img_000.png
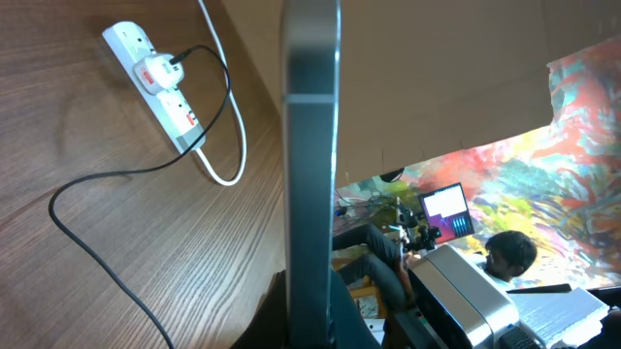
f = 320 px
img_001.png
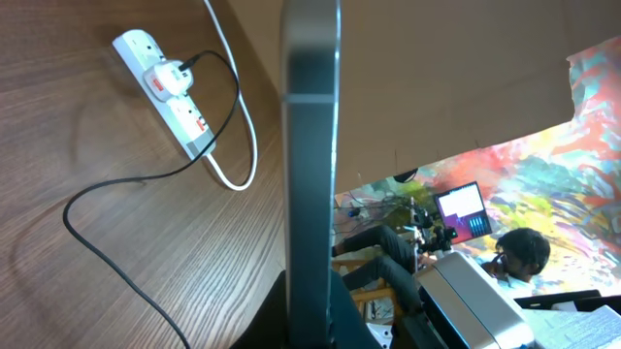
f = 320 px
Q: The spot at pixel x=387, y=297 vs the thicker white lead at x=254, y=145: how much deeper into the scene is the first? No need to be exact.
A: 39 inches
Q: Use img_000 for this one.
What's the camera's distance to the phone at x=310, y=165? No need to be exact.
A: 2 inches
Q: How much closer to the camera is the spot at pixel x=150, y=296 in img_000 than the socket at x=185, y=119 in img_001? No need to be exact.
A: 4 inches
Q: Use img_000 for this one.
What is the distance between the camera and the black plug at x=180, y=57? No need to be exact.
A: 18 inches
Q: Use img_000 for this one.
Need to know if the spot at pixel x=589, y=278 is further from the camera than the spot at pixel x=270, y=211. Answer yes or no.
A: yes
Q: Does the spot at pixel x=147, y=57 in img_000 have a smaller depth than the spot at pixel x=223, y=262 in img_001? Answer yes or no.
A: yes
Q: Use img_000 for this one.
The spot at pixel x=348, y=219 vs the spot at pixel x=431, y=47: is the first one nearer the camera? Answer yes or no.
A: no
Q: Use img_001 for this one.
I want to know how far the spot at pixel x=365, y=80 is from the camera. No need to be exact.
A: 31 inches
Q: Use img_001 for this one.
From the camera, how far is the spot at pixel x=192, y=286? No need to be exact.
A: 17 inches
